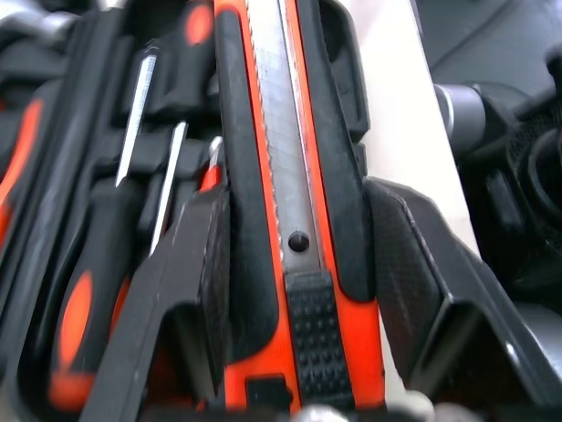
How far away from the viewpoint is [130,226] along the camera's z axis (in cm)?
16.0

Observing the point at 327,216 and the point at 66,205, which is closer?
the point at 327,216

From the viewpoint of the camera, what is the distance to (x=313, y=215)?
0.290ft

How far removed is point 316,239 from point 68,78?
0.563 feet

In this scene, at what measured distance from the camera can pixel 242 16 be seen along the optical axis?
0.110 meters

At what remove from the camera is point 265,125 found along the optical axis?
0.098m

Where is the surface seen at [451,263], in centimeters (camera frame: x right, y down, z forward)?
(2.8, 0.9, 5.9)

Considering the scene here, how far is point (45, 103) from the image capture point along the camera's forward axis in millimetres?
181

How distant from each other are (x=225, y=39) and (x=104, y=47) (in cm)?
11.0

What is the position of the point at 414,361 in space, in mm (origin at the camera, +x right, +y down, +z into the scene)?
(24, 27, 64)

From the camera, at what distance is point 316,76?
0.341 feet

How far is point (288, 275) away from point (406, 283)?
2.7cm

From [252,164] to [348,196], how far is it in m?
0.026

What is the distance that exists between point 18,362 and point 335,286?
124 mm

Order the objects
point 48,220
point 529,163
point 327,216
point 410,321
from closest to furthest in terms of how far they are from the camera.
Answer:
point 410,321
point 327,216
point 48,220
point 529,163

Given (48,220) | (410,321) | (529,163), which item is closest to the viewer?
(410,321)

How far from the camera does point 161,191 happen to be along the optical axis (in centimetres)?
16.5

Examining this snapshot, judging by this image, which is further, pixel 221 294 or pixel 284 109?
pixel 284 109

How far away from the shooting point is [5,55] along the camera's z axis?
20.0 cm

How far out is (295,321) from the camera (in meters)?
0.079

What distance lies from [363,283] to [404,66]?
240 mm

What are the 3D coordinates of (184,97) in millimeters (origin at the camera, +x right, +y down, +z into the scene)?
(-45, -54, 169)

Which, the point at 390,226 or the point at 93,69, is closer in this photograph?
the point at 390,226
